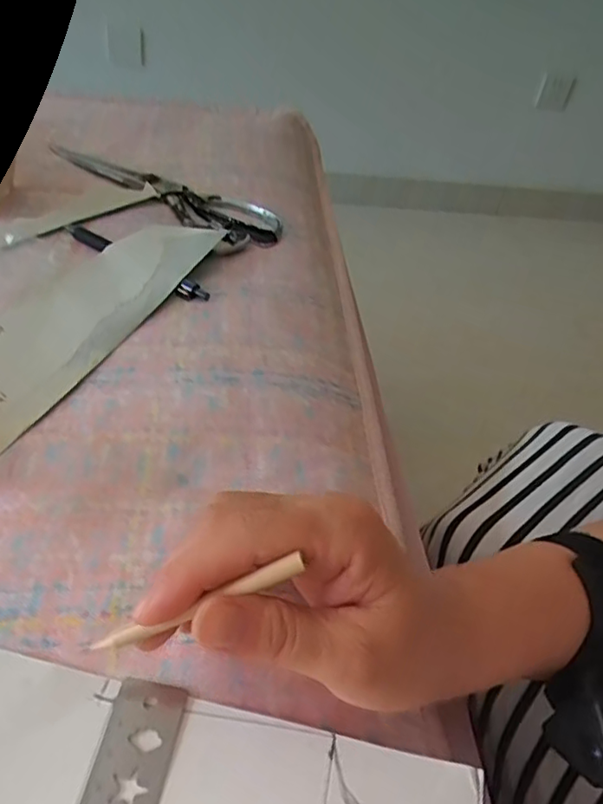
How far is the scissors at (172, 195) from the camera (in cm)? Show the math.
Edge pixels: (53, 153), (280, 223)
Real span parallel to the image plane ≈ 22.5 cm
Span in the image = √((280 - 53)² + (223 - 153)²) = 238 px
Focal length ≈ 570 px
Depth = focal length × real span / span in the image = 570 × 22.5 / 238 = 53.9 cm
